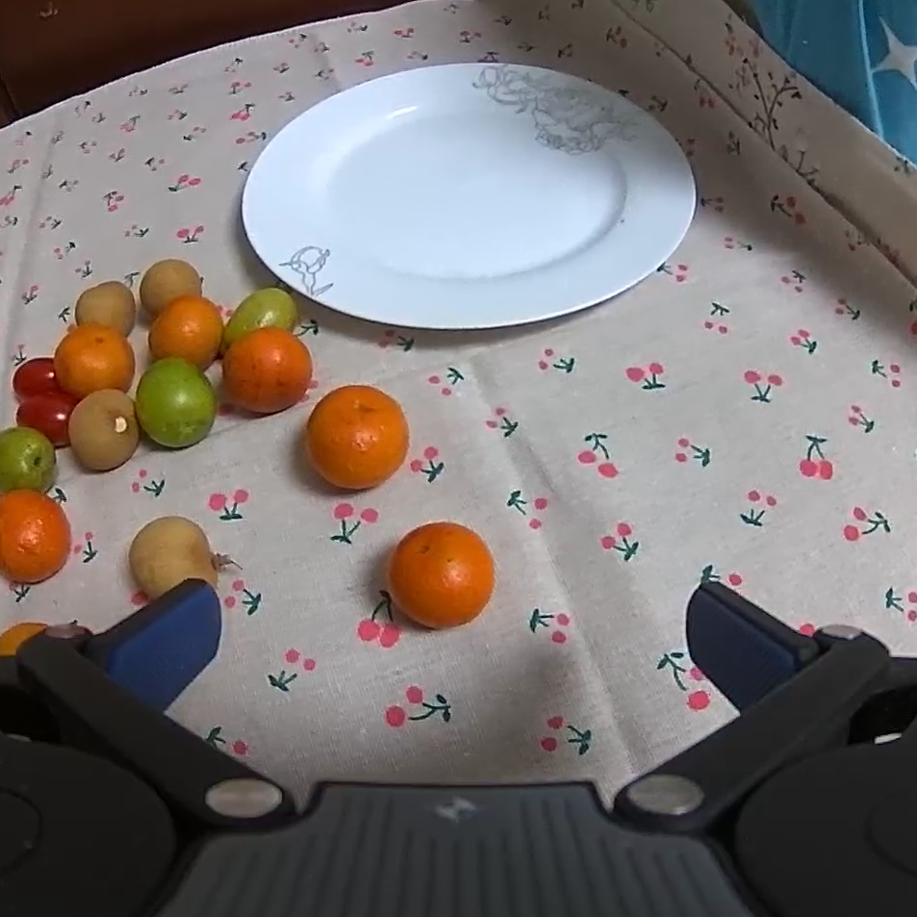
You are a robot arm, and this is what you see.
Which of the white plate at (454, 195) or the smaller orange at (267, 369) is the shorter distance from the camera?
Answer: smaller orange
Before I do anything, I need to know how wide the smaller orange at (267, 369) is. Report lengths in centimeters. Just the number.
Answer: 3
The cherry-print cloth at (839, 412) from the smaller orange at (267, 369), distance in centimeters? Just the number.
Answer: 20
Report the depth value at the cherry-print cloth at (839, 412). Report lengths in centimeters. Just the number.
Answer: 23
